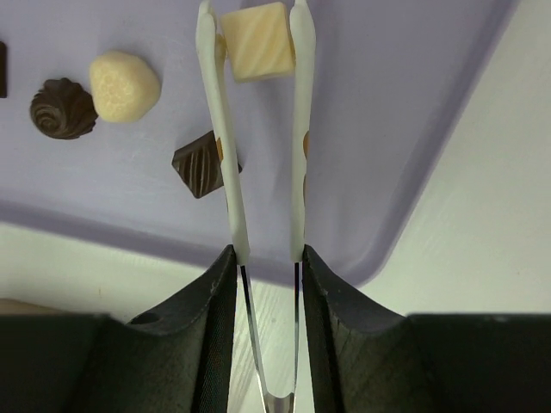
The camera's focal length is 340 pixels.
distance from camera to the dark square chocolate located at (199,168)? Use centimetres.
16.6 centimetres
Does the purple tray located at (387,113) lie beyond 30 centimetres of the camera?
No
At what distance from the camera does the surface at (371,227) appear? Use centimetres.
19.6 centimetres
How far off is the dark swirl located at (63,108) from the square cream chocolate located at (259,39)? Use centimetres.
9.8 centimetres
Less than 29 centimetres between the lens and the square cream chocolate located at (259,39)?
Yes
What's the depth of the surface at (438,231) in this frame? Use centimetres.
19.9 centimetres
